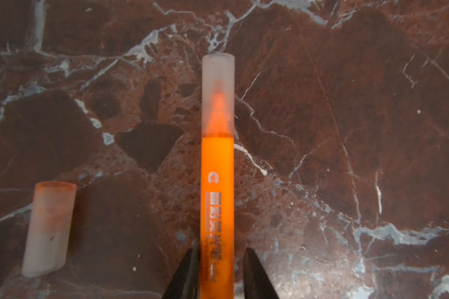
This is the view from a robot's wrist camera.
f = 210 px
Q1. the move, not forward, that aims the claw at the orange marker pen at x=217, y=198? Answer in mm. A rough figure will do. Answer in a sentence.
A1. Shift 1 mm to the left and 28 mm up.

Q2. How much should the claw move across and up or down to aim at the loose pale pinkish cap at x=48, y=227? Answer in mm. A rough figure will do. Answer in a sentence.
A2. Shift it 75 mm to the left and 15 mm up.

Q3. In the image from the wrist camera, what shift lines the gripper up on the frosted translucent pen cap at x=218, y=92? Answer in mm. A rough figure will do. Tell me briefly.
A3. 0 mm to the left and 64 mm up, roughly.

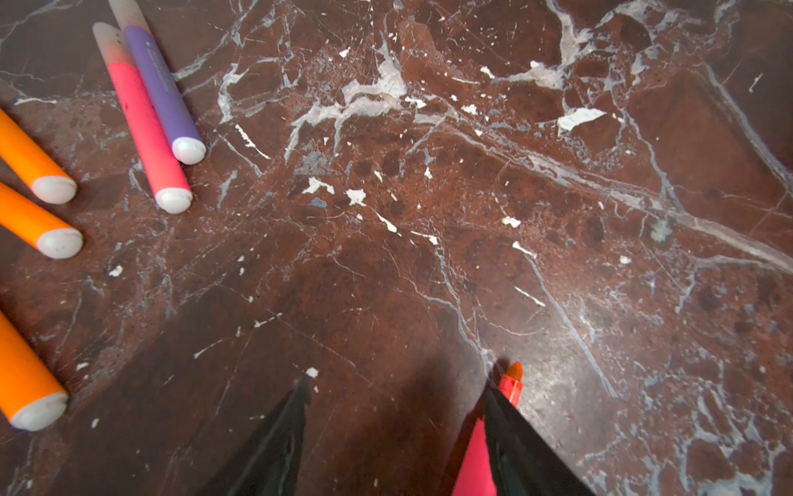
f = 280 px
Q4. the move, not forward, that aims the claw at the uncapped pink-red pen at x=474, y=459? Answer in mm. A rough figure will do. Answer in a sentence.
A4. Shift 32 mm to the right and 32 mm down.

